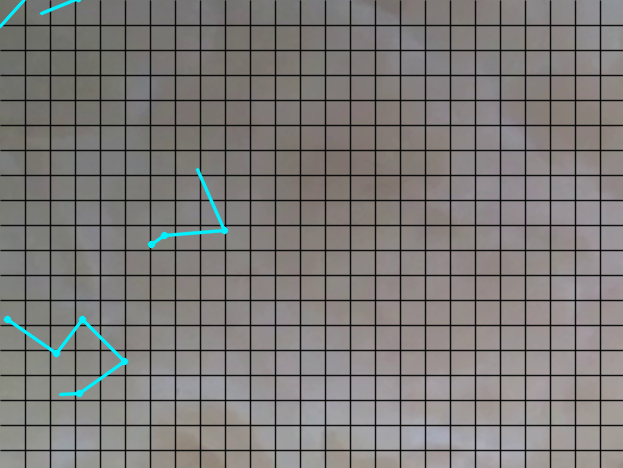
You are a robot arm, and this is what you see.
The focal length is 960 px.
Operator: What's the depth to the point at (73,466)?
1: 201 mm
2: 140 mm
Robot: 2
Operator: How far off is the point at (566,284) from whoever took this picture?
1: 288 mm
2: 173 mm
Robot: 2
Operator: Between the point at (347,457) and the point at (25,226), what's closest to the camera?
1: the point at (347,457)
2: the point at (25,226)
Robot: 2
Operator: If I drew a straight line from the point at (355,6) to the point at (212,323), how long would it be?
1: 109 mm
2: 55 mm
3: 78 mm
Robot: 2
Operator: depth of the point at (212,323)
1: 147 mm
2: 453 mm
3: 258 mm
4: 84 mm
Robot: 1
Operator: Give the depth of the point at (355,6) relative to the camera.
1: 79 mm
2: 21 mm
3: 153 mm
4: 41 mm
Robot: 3
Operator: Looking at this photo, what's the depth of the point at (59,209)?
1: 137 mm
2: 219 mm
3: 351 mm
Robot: 1
